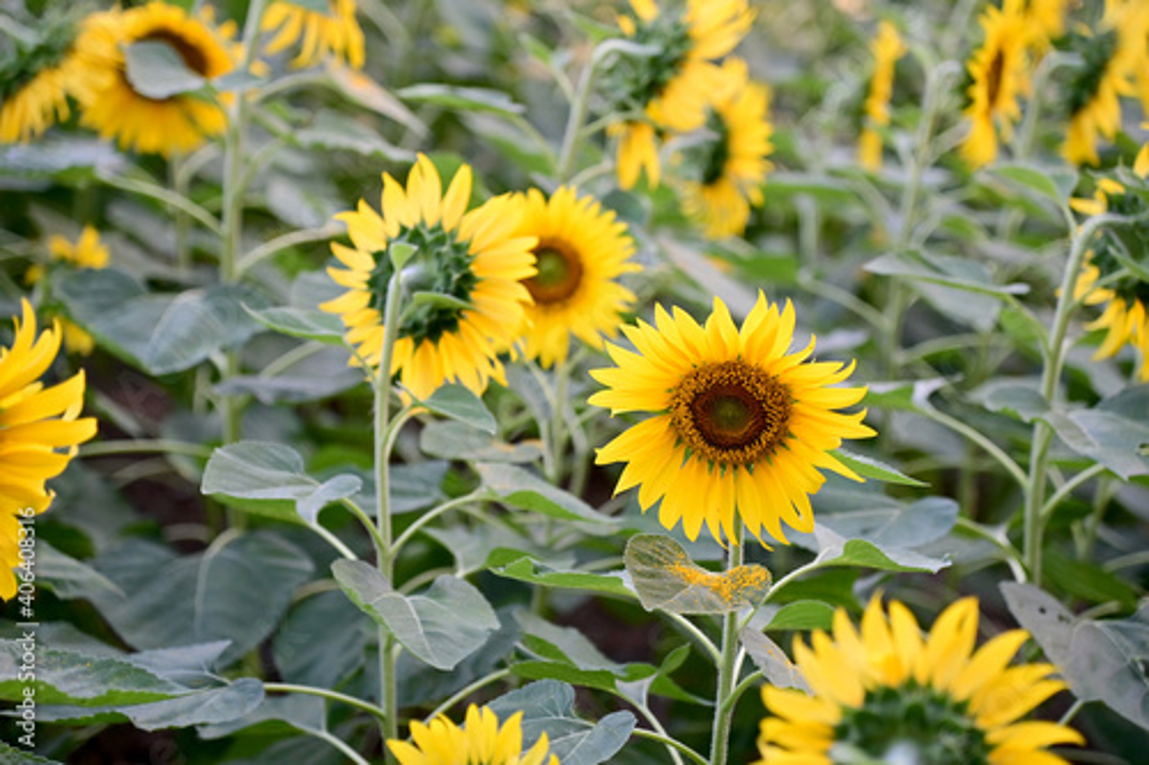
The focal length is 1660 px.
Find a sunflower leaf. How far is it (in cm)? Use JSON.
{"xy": [688, 580], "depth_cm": 89.2}
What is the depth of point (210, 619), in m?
1.170
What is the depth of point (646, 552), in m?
0.901
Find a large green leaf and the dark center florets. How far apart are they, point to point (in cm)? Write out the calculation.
Large green leaf: pixel (201, 591), depth ≈ 119.8 cm
Dark center florets: pixel (731, 412), depth ≈ 91.0 cm
Offset across the image ≈ 38.1 cm
Depth offset = 119.8 - 91.0 = 28.8 cm
Distance = √(offset across the image² + depth offset²) = √(38.1² + 28.8²) = 47.8 cm
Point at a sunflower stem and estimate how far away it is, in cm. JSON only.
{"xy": [384, 504], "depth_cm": 99.4}
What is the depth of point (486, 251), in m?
0.999
